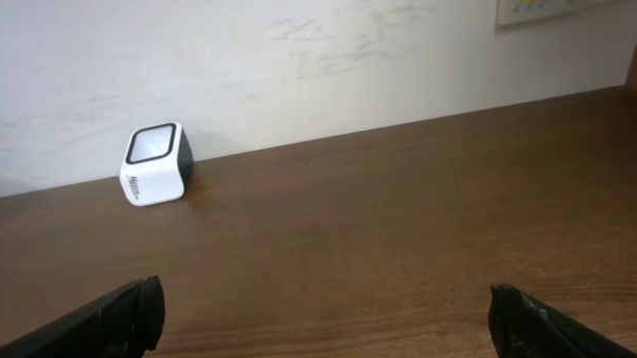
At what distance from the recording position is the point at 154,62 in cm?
55.2

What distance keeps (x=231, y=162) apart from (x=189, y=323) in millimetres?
339

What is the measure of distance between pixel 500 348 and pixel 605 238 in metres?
0.31

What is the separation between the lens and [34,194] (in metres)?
0.64

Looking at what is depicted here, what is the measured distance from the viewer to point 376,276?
319 millimetres

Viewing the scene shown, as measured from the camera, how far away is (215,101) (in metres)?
0.59

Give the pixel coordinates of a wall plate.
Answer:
(551, 4)

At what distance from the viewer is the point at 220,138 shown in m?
0.62

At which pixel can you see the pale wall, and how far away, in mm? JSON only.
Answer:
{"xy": [299, 54], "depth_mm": 554}

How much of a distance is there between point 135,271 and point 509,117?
0.60 meters

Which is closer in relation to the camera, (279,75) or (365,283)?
(365,283)

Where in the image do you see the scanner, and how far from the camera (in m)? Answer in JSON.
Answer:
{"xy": [154, 162], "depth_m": 0.500}

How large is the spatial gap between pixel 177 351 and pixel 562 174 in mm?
459

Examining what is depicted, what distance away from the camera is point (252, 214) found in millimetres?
447

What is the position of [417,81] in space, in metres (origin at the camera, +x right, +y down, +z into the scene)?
(0.172, -0.169, 0.585)

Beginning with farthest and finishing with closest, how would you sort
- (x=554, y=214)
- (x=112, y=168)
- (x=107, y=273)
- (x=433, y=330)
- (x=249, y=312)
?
(x=112, y=168) > (x=107, y=273) > (x=554, y=214) > (x=249, y=312) > (x=433, y=330)

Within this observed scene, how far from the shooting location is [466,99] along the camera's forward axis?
0.60 metres

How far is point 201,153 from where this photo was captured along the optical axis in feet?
2.09

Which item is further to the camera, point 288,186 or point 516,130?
point 516,130

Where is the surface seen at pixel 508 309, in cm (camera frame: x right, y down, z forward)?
(4.9, 3.3, 8.6)
